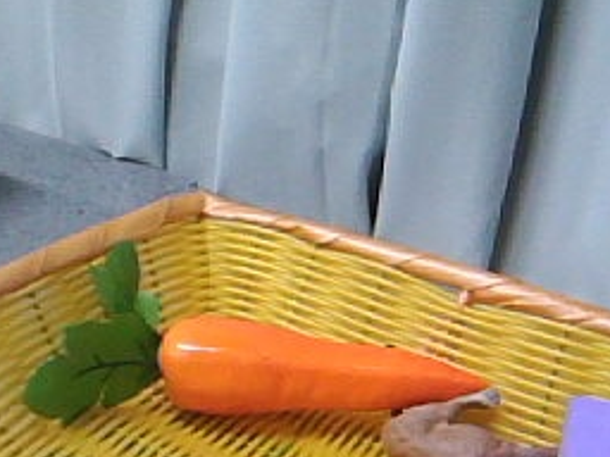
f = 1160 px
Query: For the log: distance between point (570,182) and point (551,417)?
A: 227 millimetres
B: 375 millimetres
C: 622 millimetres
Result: A
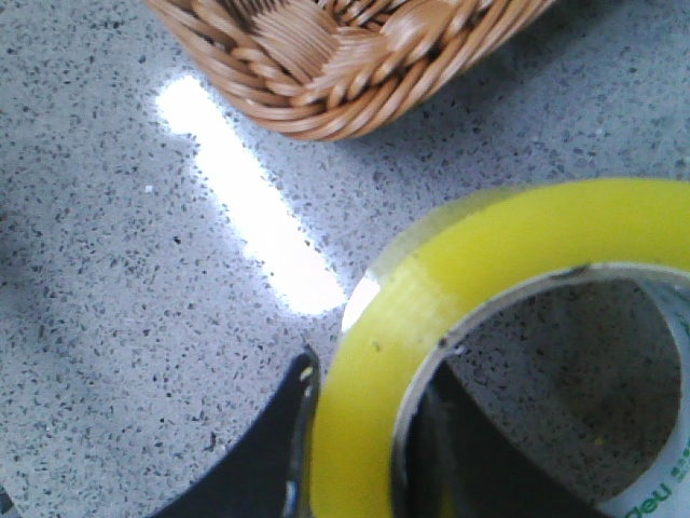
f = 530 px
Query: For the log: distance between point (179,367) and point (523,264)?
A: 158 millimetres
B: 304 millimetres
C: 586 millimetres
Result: A
